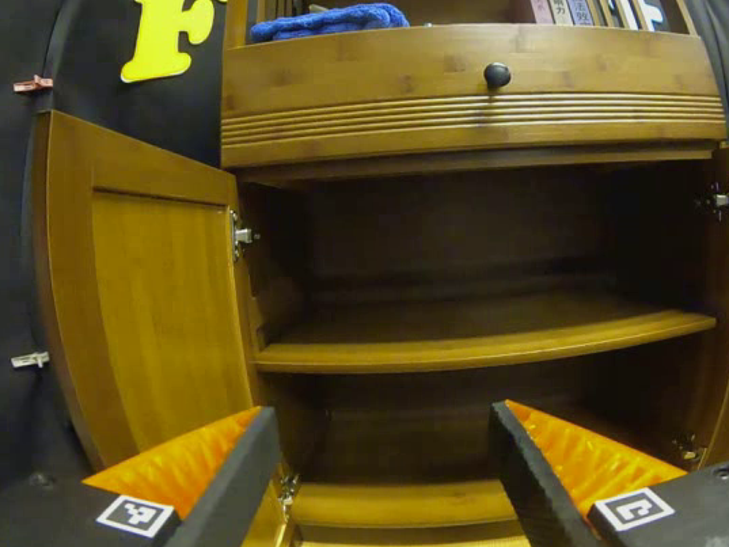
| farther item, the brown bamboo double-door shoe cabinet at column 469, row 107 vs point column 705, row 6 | point column 705, row 6 |
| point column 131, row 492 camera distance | 9 cm |
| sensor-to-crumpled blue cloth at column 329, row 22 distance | 42 cm |
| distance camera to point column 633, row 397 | 61 cm |
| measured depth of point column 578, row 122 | 36 cm |
